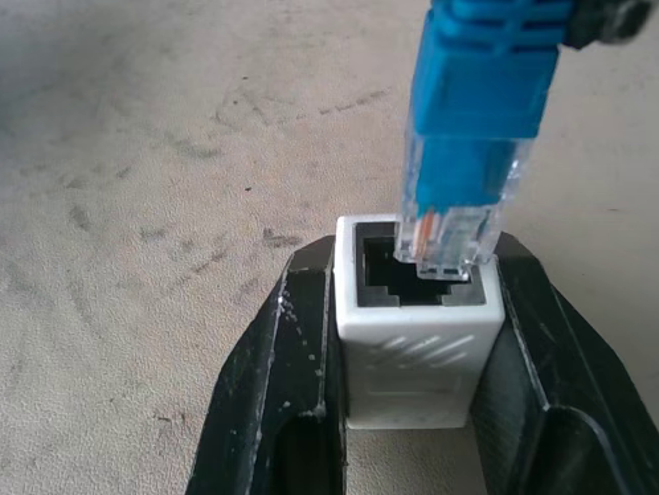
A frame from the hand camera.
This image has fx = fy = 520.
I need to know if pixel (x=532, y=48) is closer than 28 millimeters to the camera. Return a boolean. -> False
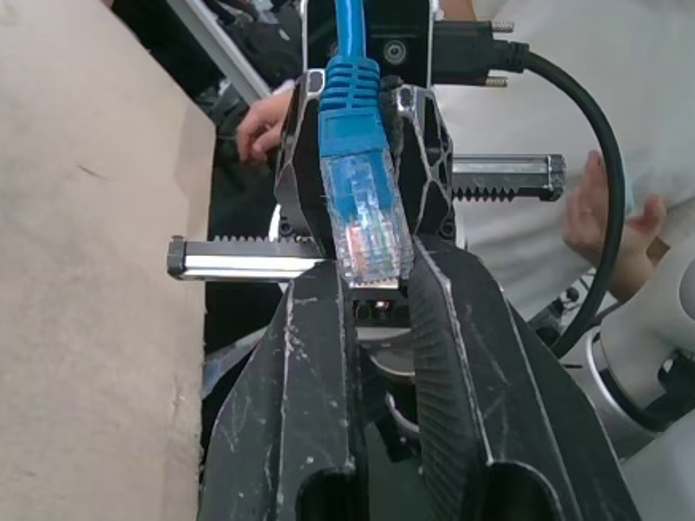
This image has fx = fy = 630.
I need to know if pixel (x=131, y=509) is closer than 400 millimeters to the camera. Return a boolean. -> True
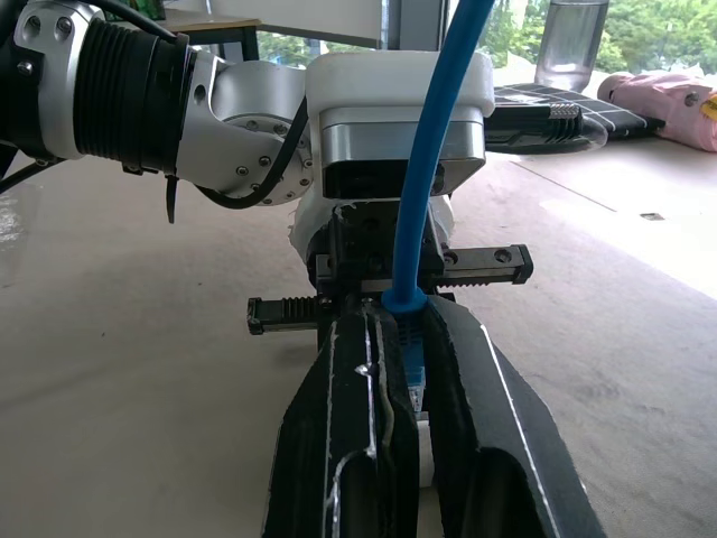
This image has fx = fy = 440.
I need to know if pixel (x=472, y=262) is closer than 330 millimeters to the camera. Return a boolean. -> True
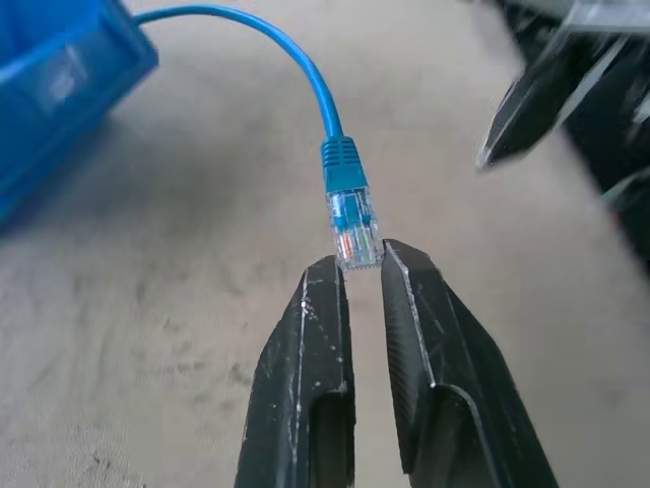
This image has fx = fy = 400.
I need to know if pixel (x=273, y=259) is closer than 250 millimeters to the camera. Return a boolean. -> True
